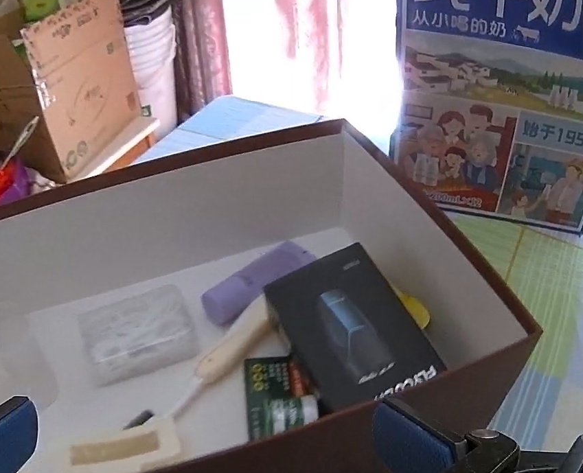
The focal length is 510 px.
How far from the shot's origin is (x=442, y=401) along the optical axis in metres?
0.244

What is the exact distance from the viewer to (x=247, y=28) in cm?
147.6

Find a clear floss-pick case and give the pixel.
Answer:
[134,333]

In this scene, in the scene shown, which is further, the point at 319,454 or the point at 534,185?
the point at 534,185

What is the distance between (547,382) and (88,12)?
1197mm

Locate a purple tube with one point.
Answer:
(255, 282)

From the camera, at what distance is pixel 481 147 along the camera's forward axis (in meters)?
0.450

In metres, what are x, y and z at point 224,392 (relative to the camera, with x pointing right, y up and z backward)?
(-0.046, -0.109, -0.348)

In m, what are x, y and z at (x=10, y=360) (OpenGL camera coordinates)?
(-0.215, -0.095, -0.347)

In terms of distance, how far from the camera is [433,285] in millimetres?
347

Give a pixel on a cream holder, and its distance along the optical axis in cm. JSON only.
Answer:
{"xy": [117, 454], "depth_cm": 28.7}

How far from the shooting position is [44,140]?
3.480 ft

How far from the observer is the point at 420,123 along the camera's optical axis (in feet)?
1.482

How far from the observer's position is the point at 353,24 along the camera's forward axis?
5.061 feet

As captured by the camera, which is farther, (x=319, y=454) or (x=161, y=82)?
(x=161, y=82)

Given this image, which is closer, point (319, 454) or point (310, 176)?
point (319, 454)

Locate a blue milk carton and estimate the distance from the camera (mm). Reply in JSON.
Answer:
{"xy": [516, 93], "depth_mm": 405}

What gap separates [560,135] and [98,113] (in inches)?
43.35

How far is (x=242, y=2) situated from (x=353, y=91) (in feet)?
1.585

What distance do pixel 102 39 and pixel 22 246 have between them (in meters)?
0.988

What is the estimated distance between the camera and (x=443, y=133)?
45.2 cm

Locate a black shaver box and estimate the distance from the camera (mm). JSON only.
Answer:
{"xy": [351, 330], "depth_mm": 323}
